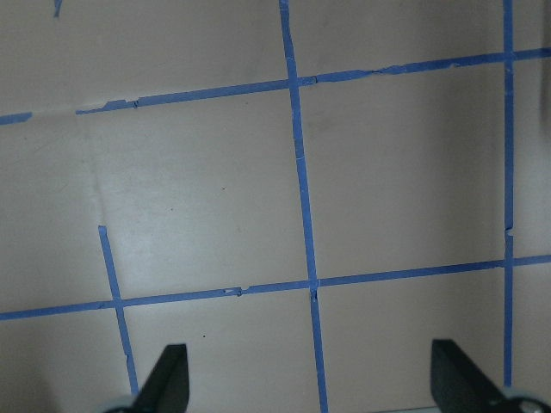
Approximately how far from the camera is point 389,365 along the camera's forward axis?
0.516 meters

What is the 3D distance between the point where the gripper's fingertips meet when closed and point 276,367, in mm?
390

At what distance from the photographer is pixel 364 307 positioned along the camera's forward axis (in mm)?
500

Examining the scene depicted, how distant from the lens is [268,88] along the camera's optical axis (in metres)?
0.448

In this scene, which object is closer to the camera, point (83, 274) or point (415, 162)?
point (415, 162)

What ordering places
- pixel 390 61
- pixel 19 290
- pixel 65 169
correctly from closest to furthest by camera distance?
pixel 390 61 < pixel 65 169 < pixel 19 290

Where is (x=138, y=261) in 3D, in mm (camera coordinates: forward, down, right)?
(492, 68, -171)

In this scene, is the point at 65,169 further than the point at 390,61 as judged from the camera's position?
Yes

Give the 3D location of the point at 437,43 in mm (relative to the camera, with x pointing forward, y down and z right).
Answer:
(436, -178, 175)

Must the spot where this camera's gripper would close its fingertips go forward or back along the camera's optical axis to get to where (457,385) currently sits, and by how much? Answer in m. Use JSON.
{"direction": "back", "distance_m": 0.037}

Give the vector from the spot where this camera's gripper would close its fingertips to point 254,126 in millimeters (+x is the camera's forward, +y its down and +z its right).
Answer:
(297, -149, -38)

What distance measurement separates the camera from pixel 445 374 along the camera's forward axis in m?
0.132

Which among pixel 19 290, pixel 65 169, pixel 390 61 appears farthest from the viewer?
pixel 19 290

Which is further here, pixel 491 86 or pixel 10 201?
pixel 10 201

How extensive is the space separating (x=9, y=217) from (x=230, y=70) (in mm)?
319

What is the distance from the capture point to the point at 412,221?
18.77 inches

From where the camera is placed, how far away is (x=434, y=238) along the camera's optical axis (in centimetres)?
48.1

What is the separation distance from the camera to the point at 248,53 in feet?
1.448

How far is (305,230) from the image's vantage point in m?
0.481

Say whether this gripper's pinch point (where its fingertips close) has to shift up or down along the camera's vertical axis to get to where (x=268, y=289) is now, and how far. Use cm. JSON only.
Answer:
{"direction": "down", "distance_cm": 4.5}

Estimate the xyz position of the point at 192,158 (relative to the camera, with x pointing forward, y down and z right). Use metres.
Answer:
(0.466, -0.056, -0.099)

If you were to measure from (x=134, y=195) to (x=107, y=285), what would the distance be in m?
0.121

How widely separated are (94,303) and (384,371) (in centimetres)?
38.1

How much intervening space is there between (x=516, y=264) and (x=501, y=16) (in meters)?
0.285

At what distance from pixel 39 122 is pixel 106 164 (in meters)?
0.089

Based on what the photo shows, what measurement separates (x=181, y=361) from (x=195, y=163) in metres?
0.352

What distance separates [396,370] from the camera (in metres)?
0.518
